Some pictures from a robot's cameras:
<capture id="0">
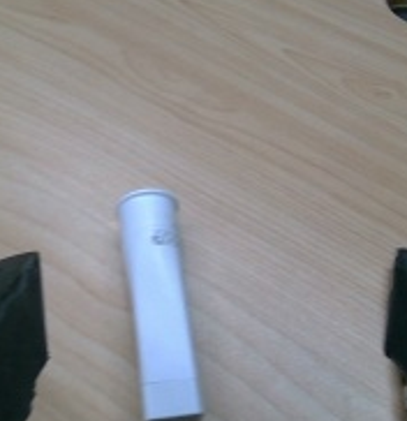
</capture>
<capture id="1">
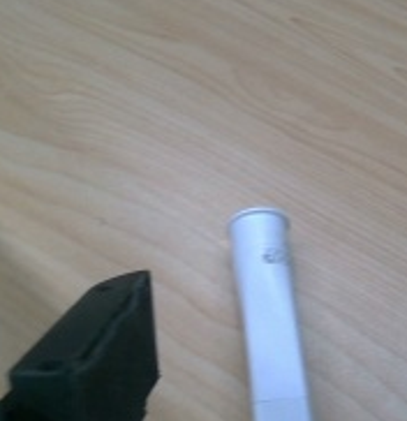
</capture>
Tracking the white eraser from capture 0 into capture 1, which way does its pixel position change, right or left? right
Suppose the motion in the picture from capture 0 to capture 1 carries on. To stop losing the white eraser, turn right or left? right
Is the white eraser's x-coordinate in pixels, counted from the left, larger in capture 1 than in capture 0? yes
